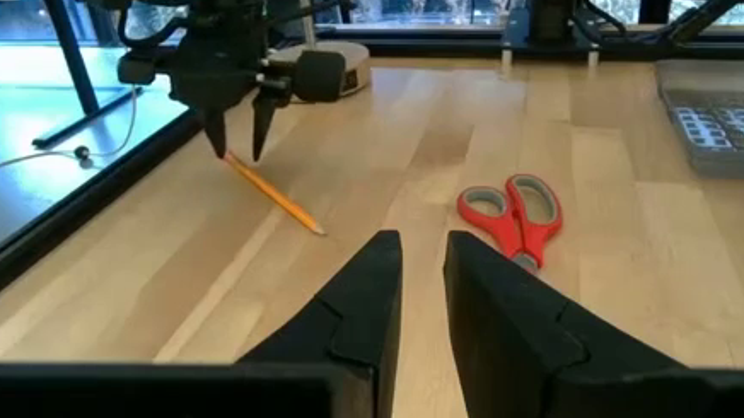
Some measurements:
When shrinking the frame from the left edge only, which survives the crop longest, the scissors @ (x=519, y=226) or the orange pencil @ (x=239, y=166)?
the scissors
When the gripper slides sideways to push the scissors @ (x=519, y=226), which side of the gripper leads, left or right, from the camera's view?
right
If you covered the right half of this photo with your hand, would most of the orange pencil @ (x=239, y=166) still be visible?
yes
